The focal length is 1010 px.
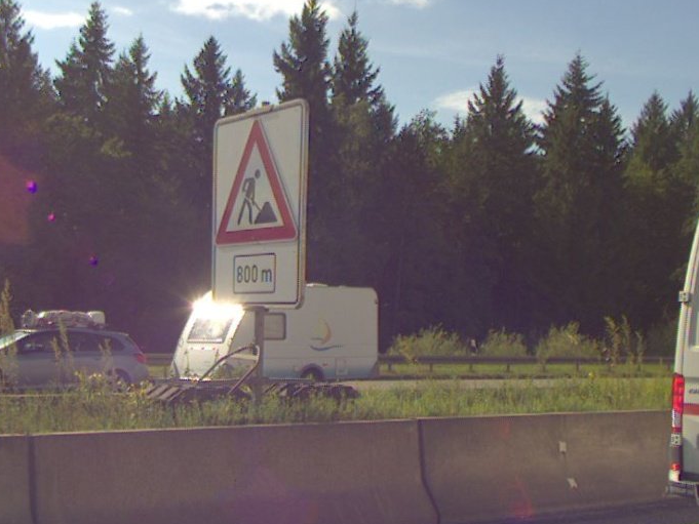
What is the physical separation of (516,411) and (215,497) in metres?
3.42

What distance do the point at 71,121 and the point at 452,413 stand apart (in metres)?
68.2

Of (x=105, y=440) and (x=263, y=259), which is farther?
(x=263, y=259)

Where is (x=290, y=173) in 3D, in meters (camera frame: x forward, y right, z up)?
(8.28, -0.49, 0.68)

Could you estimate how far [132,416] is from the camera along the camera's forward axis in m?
7.25

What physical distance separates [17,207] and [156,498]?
58170 mm

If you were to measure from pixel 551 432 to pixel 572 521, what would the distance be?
156 centimetres

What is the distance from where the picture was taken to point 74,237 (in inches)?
2739

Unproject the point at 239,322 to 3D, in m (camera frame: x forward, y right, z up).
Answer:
(23.90, -2.62, -1.38)

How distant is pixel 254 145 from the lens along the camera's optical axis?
28.2ft

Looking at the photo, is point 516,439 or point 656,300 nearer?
point 656,300

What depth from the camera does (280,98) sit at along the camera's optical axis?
27.6 ft

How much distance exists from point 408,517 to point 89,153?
66.2 metres

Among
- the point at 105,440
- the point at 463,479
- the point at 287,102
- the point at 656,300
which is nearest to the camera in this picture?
the point at 105,440

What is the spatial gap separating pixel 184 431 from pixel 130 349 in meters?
13.3

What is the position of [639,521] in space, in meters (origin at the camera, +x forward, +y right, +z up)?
(8.51, 2.26, -2.00)

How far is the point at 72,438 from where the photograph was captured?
657cm

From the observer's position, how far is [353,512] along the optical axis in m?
7.91

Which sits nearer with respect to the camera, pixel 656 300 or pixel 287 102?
pixel 656 300

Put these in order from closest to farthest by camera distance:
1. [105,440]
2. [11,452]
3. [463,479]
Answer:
[11,452] → [105,440] → [463,479]

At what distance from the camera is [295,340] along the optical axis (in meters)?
22.8

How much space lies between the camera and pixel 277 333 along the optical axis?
22.7 metres

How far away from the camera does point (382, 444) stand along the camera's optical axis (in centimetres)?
839
